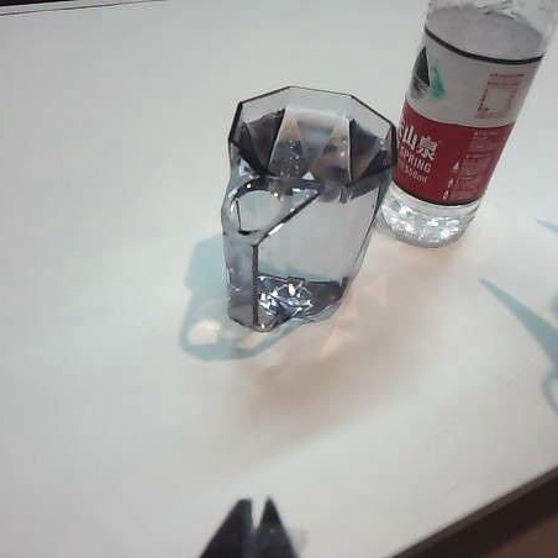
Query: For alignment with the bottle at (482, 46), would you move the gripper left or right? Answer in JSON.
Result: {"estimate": "right"}
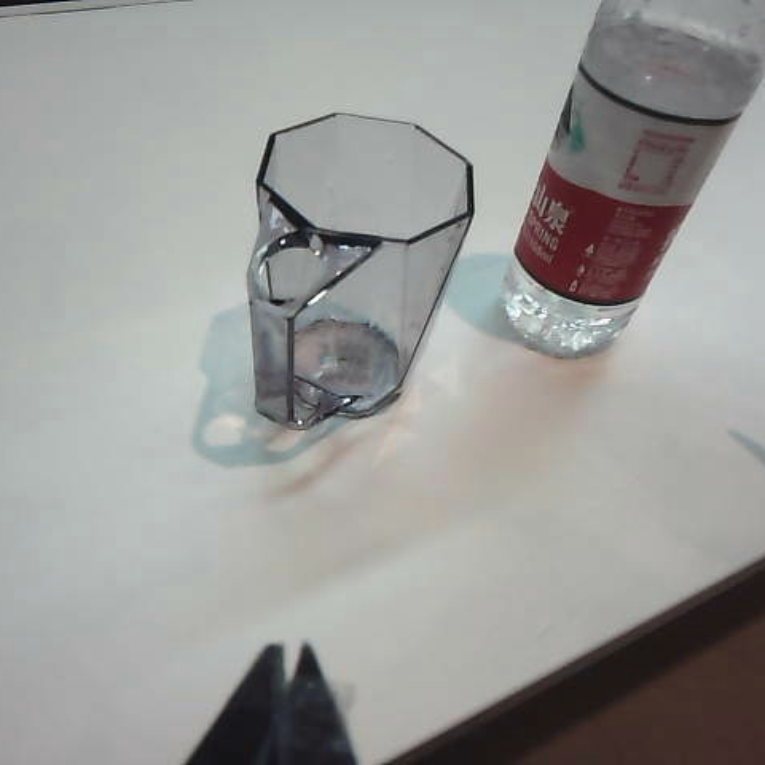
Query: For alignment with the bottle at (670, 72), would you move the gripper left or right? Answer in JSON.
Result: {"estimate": "right"}
